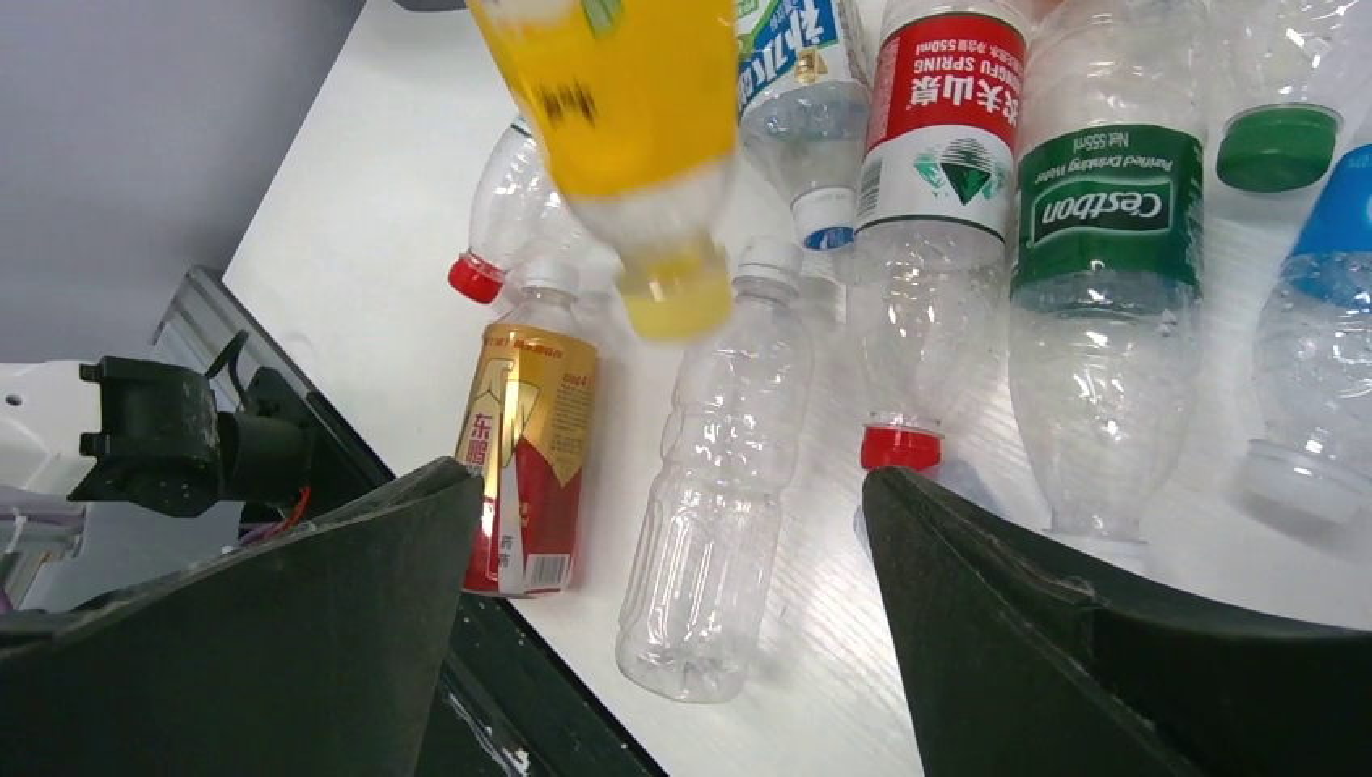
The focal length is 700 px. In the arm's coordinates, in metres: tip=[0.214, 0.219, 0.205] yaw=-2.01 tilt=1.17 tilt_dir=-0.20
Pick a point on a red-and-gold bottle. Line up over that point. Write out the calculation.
Red-and-gold bottle: at (526, 463)
Spot straight below the gripper: (890, 515)
Error right in the picture ≈ -0.169 m
Error up in the picture ≈ 0.027 m
Picture right, in the arm's axes = (cos(yaw), sin(yaw)) = (cos(-2.01), sin(-2.01)) = (-0.425, -0.905)
Picture up, in the arm's axes = (-sin(yaw), cos(yaw)) = (0.905, -0.425)
Move = error right × picture right + error up × picture up = -0.169 × (-0.425, -0.905) + 0.027 × (0.905, -0.425) = (0.096, 0.141) m
Target = tip + move = (0.214, 0.219) + (0.096, 0.141) = (0.310, 0.360) m
Distance to move = √(0.096² + 0.141²) = 0.171 m
Lined up before moving (within 0.02 m)? 0.171 ≥ 0.02, so no
